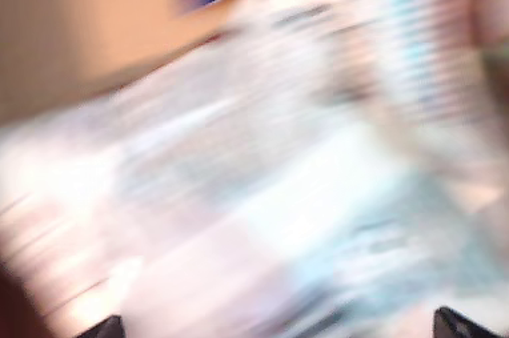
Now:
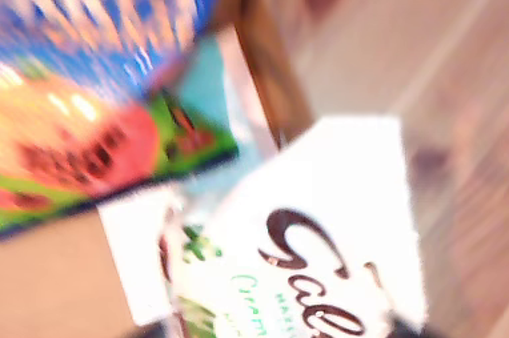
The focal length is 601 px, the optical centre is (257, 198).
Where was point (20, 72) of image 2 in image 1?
out of view
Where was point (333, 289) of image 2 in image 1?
out of view
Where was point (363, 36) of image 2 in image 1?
out of view
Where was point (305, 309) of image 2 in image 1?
out of view
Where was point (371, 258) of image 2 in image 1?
out of view
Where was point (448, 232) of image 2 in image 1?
out of view
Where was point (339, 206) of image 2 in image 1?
out of view
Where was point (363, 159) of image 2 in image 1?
out of view
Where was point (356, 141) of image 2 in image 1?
out of view
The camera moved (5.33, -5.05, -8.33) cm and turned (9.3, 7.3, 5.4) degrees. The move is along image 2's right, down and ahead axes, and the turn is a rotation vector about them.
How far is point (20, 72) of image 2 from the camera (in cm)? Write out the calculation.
Same point in image 1: out of view, so can't triangulate
Estimated depth ~ 19.3 cm
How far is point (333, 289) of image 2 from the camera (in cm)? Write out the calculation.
Same point in image 1: out of view, so can't triangulate
Estimated depth ~ 18.5 cm
